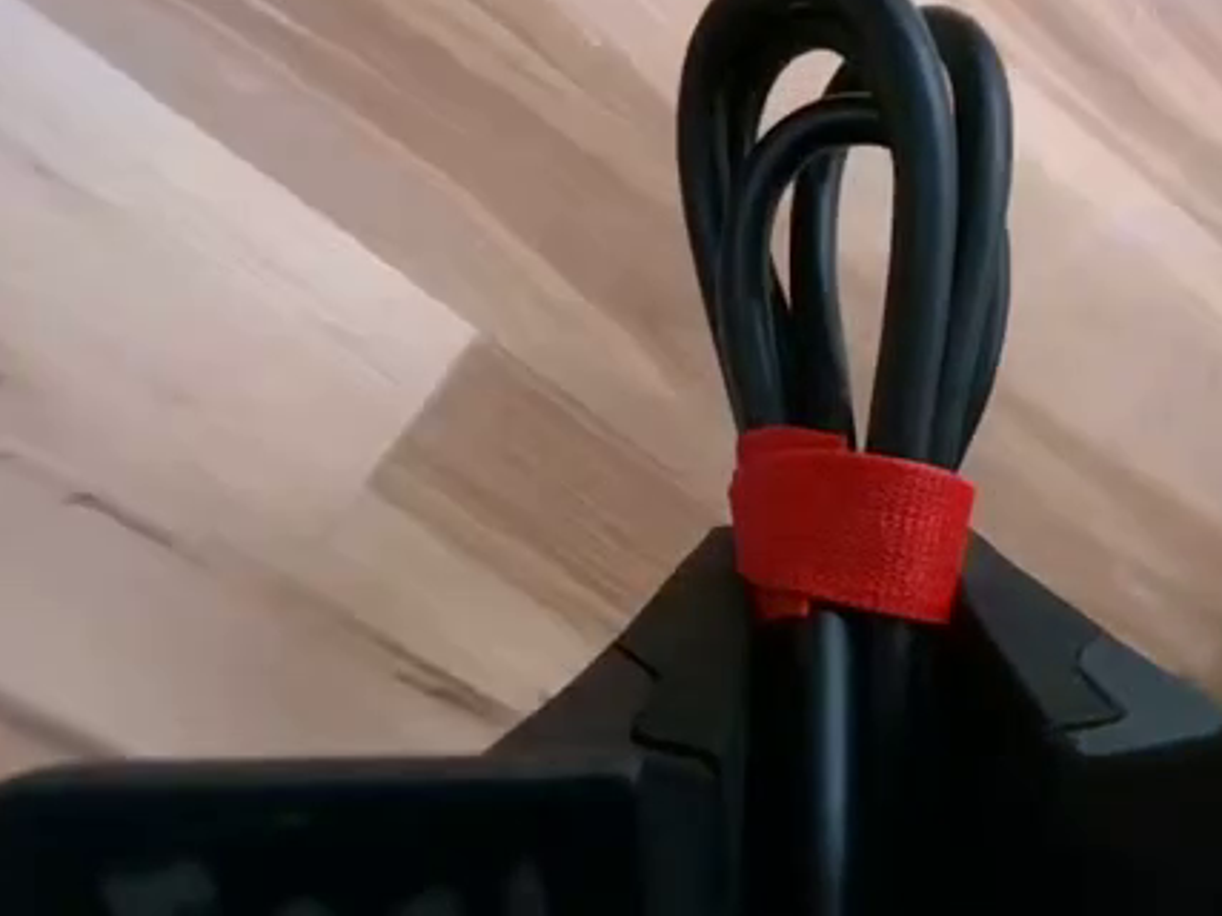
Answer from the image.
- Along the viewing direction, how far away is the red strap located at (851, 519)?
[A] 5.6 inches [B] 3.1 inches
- B
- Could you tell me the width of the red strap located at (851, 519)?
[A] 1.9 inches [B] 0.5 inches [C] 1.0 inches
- B
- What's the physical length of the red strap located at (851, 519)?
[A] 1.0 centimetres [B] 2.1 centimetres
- B
